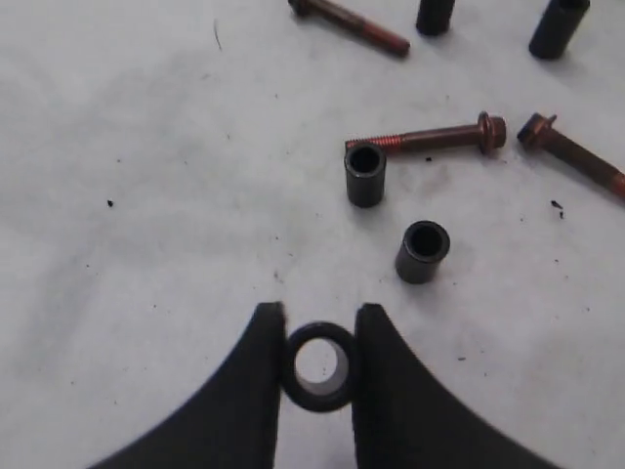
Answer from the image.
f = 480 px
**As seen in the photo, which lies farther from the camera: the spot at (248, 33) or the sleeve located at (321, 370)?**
The spot at (248, 33) sits farther back.

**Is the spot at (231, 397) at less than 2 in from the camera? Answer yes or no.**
no

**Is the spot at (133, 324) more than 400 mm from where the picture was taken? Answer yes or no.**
no

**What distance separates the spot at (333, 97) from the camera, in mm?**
It's roughly 236 mm from the lens.

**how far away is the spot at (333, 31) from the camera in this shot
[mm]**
Roughly 250 mm from the viewpoint.

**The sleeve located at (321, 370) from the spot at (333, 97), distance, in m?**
Straight line: 0.129 m.

